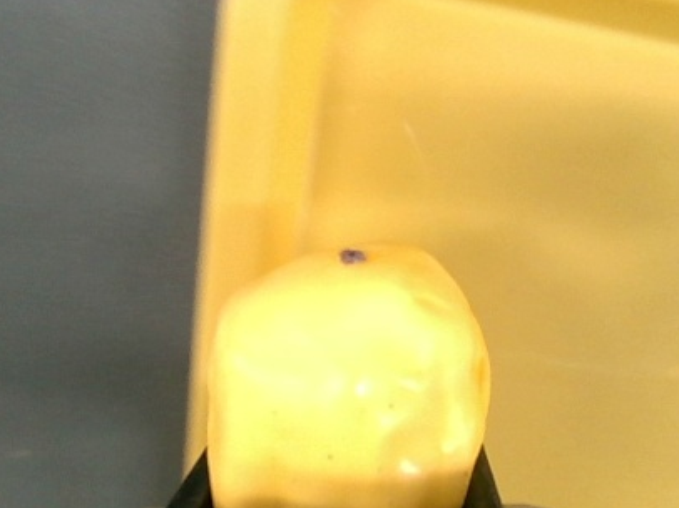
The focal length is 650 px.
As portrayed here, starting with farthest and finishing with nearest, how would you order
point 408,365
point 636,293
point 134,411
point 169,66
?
point 134,411 > point 636,293 > point 169,66 > point 408,365

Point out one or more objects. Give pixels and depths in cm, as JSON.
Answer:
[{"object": "yellow-tan potato", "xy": [348, 428], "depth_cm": 11.5}, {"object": "tray", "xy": [651, 218], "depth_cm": 19.5}]

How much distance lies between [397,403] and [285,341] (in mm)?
23

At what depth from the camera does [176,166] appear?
0.643 feet

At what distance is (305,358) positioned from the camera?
0.380 ft

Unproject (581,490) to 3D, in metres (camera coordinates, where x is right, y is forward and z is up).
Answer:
(0.091, 0.238, -0.090)

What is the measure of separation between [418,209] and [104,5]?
10.4cm

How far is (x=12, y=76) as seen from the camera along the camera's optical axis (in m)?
0.187

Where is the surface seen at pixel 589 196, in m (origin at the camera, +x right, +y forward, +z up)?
(0.076, 0.193, 0.018)

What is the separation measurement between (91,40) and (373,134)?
82 millimetres

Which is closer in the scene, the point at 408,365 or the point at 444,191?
the point at 408,365

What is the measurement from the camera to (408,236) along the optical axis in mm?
199

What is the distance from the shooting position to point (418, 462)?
0.119 metres

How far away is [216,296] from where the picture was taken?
0.602 ft

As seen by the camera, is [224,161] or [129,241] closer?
[224,161]

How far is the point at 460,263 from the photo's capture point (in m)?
0.202

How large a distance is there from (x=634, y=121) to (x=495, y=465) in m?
0.130

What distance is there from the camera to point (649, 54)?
0.578ft
